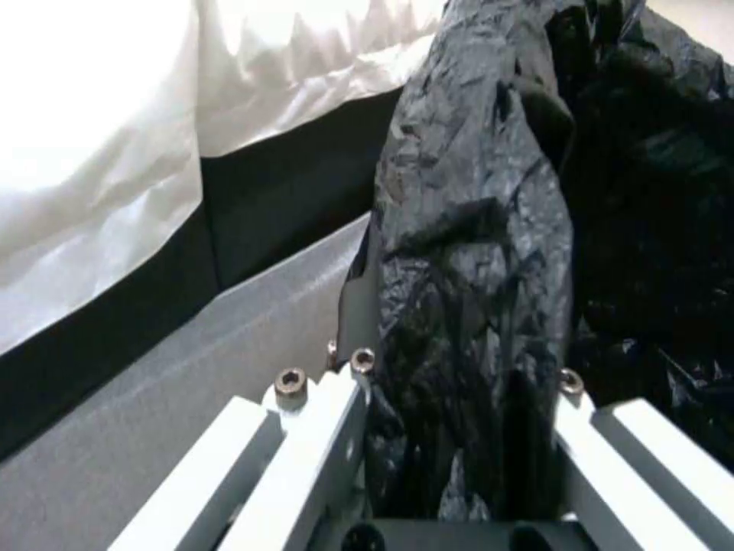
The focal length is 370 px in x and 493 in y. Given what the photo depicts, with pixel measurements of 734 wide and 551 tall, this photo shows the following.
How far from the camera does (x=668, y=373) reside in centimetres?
19.9

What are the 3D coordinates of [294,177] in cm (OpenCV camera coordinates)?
(-7.6, -7.8, 39.9)

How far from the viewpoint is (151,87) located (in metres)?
0.187

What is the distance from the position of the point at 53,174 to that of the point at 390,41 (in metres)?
0.310

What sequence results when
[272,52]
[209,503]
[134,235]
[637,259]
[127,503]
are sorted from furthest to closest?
[127,503] > [272,52] > [134,235] > [637,259] > [209,503]

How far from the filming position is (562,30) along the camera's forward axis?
0.141m

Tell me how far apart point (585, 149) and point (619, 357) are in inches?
3.77

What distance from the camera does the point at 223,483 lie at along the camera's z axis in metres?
0.074

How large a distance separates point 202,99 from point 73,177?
0.258 feet

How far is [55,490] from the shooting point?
309 millimetres

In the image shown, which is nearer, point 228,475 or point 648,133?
point 228,475

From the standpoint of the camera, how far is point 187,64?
19.9 cm

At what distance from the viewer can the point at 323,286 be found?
446mm

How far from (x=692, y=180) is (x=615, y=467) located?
0.466ft

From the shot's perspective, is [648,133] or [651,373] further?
[651,373]

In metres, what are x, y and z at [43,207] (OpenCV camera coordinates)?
(-0.149, -0.024, 0.171)

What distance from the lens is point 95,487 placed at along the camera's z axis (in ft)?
1.098

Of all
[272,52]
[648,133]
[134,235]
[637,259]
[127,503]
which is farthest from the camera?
[127,503]

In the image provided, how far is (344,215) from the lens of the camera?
0.493m

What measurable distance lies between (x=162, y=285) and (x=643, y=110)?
0.345 meters

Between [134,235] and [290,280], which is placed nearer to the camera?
[134,235]

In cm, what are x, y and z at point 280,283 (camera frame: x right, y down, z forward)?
(-9.6, 0.8, 42.3)

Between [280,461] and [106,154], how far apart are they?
6.62 inches
